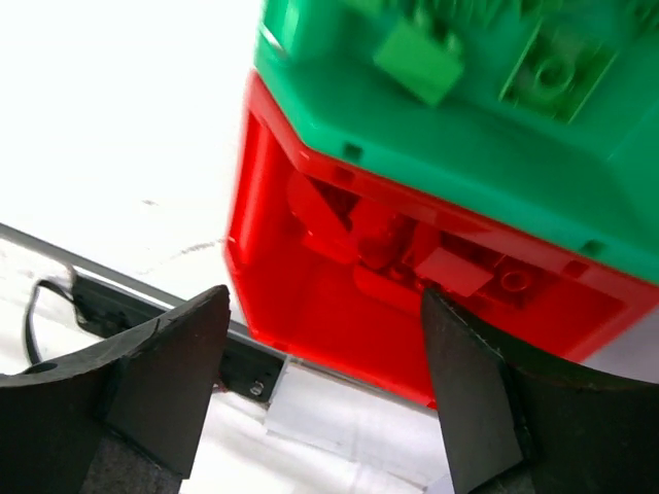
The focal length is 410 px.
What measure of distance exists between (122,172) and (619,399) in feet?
0.966

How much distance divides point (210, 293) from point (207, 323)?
0.011 meters

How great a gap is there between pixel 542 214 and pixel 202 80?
182mm

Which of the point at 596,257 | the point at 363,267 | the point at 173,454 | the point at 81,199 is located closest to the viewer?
the point at 173,454

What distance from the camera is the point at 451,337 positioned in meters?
0.107

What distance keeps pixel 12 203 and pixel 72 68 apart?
153mm

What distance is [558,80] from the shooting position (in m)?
0.157

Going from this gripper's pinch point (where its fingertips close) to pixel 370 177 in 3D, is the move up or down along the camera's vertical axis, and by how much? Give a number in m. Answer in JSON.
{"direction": "up", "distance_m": 0.042}

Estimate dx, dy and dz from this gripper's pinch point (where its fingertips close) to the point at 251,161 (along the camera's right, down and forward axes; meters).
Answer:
(-0.037, -0.060, 0.050)

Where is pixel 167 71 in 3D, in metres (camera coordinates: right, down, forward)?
(-0.093, -0.095, 0.218)

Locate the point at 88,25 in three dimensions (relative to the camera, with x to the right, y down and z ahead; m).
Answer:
(-0.133, -0.117, 0.213)

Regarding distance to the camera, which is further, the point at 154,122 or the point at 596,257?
the point at 154,122

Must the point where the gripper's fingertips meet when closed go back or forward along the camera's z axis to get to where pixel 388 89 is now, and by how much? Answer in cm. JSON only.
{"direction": "forward", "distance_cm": 2.2}

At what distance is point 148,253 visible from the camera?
316mm

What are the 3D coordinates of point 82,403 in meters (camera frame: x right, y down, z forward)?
(-0.042, 0.026, 0.066)

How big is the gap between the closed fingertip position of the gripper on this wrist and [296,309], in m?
0.083

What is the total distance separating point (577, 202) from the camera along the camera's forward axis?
0.145m

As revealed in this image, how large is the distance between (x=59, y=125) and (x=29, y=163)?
52mm

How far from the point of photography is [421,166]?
13.4cm

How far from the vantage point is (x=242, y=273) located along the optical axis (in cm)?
23.3

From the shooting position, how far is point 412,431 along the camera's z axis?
0.369m

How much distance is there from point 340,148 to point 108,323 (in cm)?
33.9

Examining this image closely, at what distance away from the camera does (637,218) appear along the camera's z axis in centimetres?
14.9

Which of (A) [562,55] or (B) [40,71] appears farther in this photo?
(B) [40,71]

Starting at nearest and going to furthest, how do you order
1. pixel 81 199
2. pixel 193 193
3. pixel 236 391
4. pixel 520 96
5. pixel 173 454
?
pixel 173 454 < pixel 520 96 < pixel 193 193 < pixel 81 199 < pixel 236 391

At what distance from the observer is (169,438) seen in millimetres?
99
